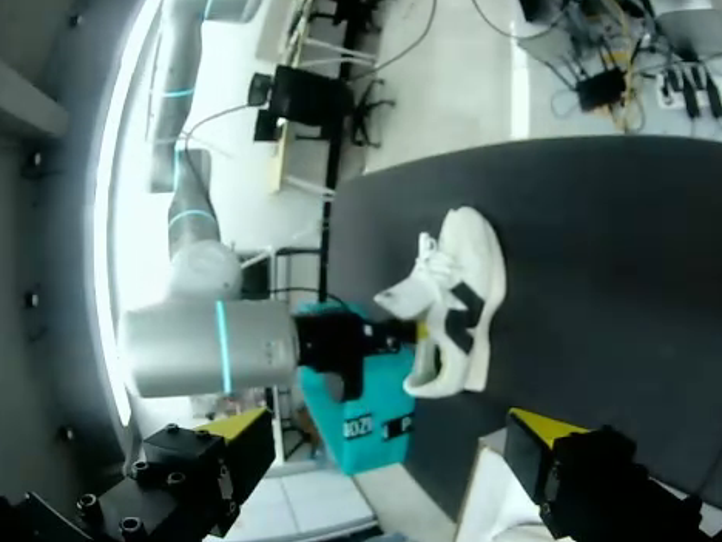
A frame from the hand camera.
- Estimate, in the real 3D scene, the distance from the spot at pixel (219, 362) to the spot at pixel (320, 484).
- Just about 11.5 feet.
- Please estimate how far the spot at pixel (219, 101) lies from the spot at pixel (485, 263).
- Roughly 11.2 feet in a straight line.
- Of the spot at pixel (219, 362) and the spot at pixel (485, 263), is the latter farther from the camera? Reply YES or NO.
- YES
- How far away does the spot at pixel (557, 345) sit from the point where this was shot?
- Looks like 1.1 feet.
